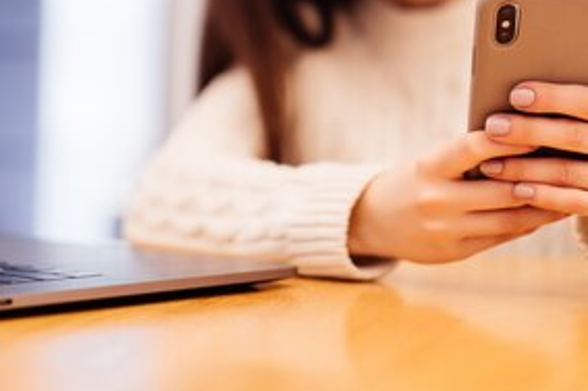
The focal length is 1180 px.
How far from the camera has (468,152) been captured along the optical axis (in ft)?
2.35

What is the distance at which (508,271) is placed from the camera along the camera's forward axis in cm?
90

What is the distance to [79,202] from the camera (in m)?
5.43

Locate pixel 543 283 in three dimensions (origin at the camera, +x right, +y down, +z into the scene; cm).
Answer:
(17, 6, 82)

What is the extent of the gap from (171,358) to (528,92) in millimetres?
270

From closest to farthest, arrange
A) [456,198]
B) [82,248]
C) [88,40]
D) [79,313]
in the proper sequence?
[79,313] < [456,198] < [82,248] < [88,40]

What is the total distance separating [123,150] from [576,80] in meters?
4.99

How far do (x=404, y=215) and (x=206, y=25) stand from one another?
0.71 metres

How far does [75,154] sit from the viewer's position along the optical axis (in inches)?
212

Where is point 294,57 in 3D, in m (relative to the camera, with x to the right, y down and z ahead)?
(0.00, -0.17, 1.46)

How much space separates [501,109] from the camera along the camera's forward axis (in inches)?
27.2

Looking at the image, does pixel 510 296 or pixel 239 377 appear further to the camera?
pixel 510 296

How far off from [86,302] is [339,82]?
2.74ft

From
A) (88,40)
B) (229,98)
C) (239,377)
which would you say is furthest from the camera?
(88,40)

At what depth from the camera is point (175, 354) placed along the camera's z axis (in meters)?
0.53

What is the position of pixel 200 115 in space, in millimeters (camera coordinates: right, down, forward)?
(-102, -88, 1294)

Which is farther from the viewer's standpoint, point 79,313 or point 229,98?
point 229,98

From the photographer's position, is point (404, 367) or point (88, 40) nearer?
point (404, 367)

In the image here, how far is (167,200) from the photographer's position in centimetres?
105

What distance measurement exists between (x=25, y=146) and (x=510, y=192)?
465cm

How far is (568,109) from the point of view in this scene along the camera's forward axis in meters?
0.68

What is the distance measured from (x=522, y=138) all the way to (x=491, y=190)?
0.22ft

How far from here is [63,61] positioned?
17.3 feet
